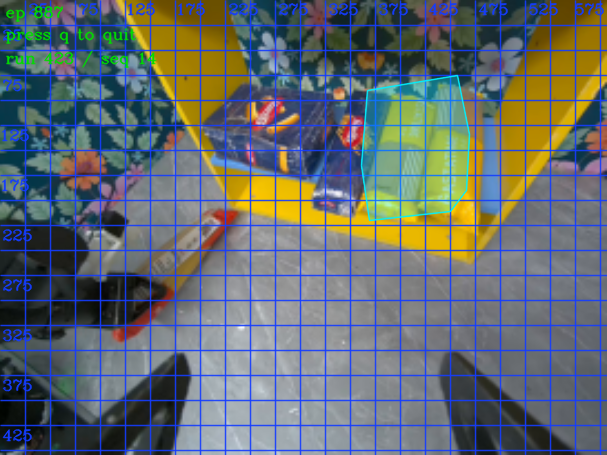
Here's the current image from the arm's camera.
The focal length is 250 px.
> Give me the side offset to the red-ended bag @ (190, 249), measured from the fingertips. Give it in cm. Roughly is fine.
left by 22
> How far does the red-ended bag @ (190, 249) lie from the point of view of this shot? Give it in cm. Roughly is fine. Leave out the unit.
47
